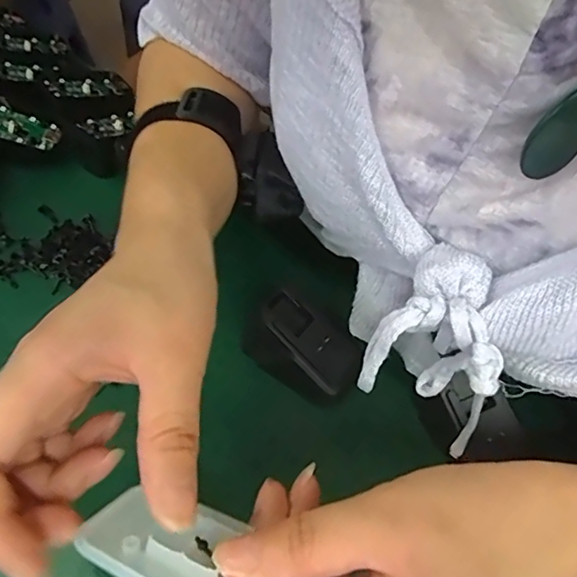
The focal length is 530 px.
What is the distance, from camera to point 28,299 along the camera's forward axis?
1.106ft

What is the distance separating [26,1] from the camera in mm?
1050

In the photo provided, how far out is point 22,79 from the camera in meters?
0.43

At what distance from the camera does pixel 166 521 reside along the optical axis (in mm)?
162

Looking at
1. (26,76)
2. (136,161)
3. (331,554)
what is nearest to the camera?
(331,554)

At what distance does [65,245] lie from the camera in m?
0.36

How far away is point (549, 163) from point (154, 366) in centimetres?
14.6

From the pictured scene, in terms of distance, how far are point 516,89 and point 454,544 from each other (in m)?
0.14

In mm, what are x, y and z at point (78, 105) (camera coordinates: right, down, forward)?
(-163, -142, 409)

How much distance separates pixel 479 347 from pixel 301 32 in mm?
135

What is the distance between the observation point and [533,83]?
16.5cm

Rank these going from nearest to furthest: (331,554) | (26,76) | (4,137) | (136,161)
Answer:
1. (331,554)
2. (136,161)
3. (4,137)
4. (26,76)

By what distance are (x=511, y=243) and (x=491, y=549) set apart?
99mm

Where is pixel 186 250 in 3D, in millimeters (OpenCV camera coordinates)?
(-40, -15, 208)

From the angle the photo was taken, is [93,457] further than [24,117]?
No

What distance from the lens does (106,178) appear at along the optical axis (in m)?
0.41

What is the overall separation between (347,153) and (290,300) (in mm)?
117

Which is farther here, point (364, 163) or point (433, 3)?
point (364, 163)

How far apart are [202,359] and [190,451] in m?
0.03

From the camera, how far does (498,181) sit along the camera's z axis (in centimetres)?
18.1

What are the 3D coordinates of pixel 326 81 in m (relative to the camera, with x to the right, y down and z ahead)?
(0.014, -0.078, 0.198)

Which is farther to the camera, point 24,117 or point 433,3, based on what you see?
point 24,117

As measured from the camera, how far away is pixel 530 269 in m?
0.18
